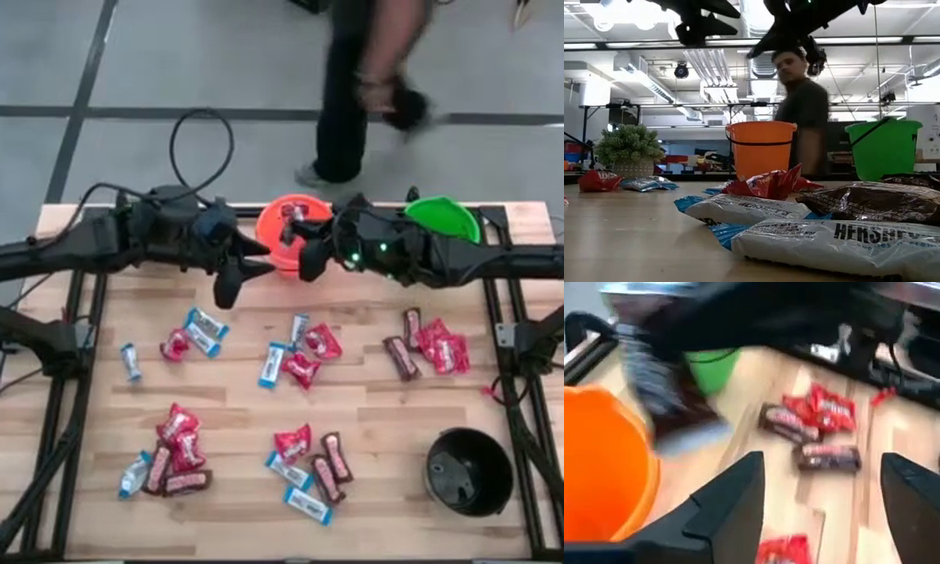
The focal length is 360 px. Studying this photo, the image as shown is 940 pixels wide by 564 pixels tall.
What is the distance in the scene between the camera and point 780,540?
1.319 ft

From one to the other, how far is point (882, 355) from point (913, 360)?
572mm

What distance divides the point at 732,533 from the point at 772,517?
37.3 centimetres

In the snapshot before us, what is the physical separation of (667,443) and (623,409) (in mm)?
189

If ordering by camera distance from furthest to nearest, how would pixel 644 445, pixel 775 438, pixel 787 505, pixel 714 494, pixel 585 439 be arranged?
pixel 775 438, pixel 787 505, pixel 585 439, pixel 644 445, pixel 714 494

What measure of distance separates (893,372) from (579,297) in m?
1.828

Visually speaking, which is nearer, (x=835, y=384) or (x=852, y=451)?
(x=852, y=451)

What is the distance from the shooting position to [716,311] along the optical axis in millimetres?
139

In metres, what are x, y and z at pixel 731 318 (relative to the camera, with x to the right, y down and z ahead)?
(-0.008, -0.041, 0.142)

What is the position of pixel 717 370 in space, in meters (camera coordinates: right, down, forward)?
(-0.044, -0.070, 0.484)

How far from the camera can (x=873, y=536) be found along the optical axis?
0.439 metres

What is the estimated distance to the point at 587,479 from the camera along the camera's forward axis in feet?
1.209

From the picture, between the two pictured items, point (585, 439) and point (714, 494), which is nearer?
point (714, 494)

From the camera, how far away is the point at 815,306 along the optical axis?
14.7 cm

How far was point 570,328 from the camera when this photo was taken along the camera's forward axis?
0.548 m

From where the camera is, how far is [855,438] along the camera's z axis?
544 millimetres

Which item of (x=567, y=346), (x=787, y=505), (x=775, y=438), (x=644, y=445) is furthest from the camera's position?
(x=567, y=346)

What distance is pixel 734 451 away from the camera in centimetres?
47.9

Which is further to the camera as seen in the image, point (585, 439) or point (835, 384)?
point (835, 384)

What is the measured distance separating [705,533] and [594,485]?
0.340 meters

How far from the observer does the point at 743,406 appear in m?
0.537

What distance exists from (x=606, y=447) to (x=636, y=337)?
0.751 feet

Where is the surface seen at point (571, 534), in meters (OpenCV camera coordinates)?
(-0.168, 0.104, 0.363)
